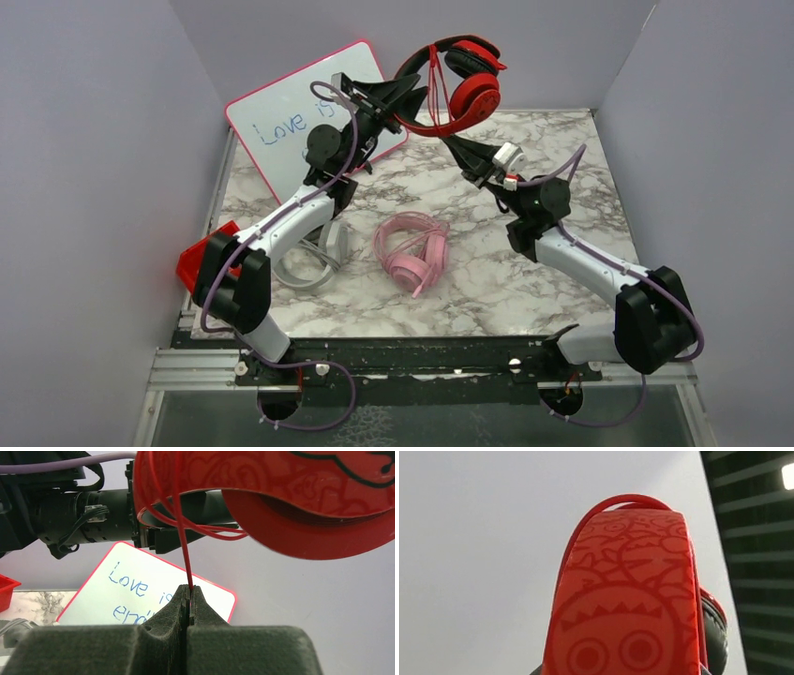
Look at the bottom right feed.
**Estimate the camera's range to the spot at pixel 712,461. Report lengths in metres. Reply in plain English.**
Looks like 2.52 meters.

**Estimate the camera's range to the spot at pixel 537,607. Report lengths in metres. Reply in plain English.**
Looks like 0.74 meters.

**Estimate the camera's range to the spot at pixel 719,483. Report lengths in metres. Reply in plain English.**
Looks like 2.48 meters.

